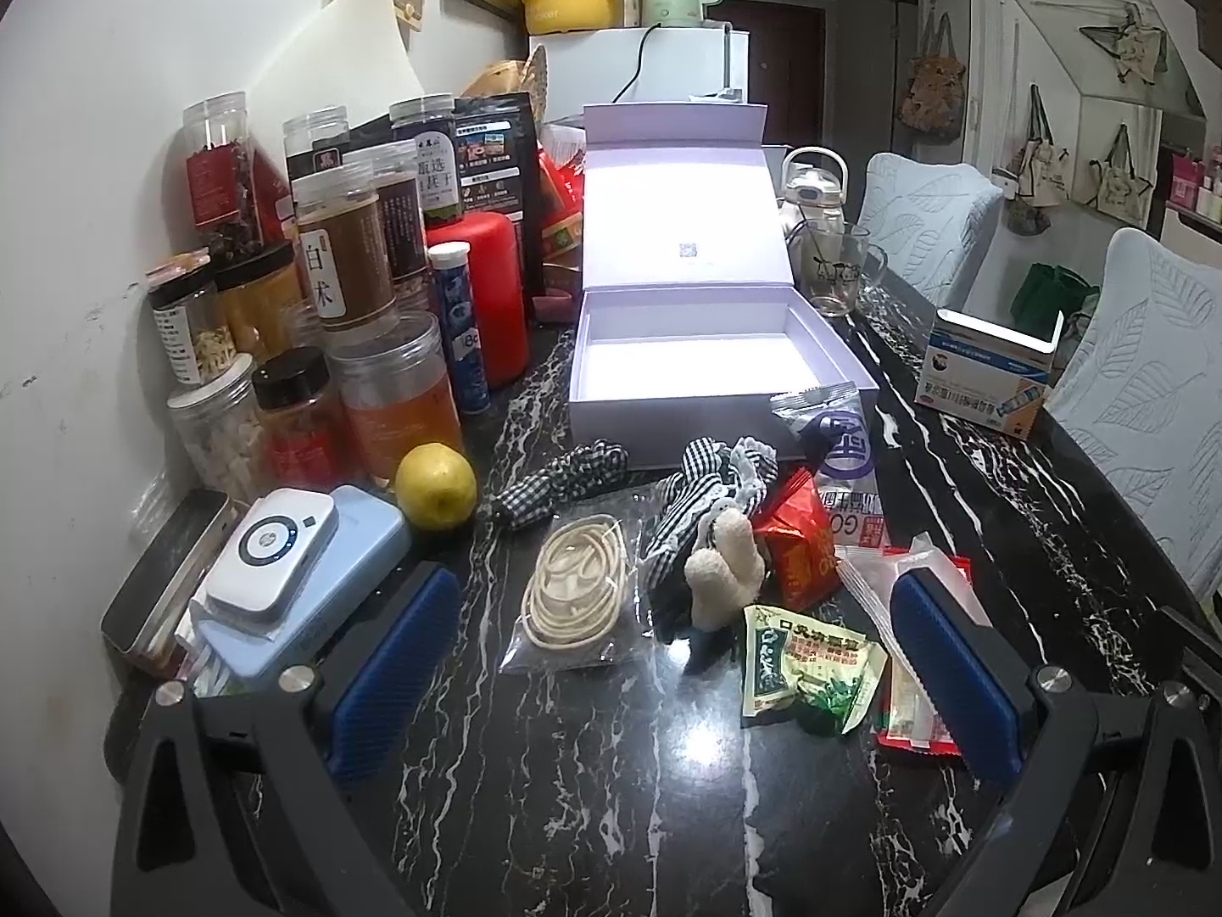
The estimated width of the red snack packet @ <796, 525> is 3.4 cm.
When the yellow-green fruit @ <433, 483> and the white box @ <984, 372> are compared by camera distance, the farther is the white box.
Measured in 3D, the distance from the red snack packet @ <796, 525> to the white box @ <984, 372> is 26.4 cm.
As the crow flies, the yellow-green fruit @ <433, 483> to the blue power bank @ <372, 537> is 5.1 cm.
